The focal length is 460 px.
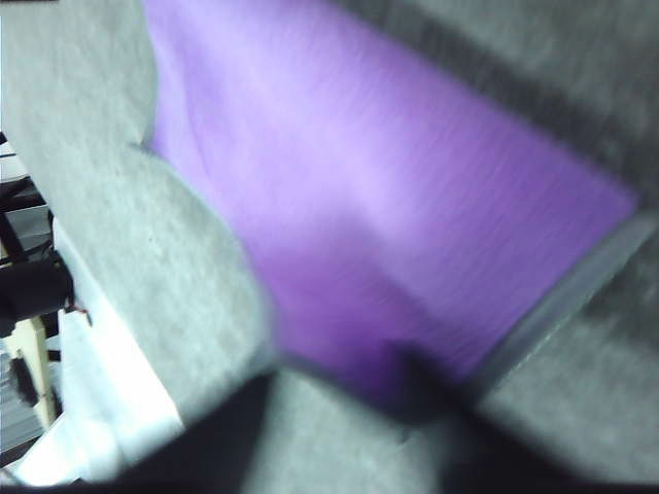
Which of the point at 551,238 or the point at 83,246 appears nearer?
the point at 551,238

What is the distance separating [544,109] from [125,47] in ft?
0.828

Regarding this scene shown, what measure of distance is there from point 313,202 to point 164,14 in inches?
4.59

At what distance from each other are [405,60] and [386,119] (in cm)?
1.8

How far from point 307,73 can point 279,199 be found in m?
0.052

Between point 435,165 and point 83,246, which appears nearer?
point 435,165

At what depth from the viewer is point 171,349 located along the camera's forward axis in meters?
0.352

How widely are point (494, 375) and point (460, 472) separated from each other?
0.060 m

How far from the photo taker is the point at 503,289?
13.1 cm

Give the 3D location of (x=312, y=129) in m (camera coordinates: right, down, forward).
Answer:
(-0.009, -0.041, 0.165)

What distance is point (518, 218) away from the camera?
0.406 feet

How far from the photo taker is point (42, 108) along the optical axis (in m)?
0.425

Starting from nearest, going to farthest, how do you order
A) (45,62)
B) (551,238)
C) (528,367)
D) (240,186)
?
1. (551,238)
2. (528,367)
3. (240,186)
4. (45,62)

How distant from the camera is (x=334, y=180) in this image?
0.541ft

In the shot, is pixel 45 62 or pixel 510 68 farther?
pixel 45 62

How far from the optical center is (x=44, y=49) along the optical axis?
0.381m

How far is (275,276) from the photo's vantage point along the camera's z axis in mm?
206

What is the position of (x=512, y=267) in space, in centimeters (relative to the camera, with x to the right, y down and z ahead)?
(4.8, 0.6, 12.8)

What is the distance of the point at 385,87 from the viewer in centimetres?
14.4

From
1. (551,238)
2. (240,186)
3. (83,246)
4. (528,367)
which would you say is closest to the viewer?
(551,238)

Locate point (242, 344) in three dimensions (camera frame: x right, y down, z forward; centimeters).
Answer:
(-5.5, 5.7, 26.9)

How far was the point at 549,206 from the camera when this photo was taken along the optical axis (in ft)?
0.388

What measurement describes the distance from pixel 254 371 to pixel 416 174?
7.3cm
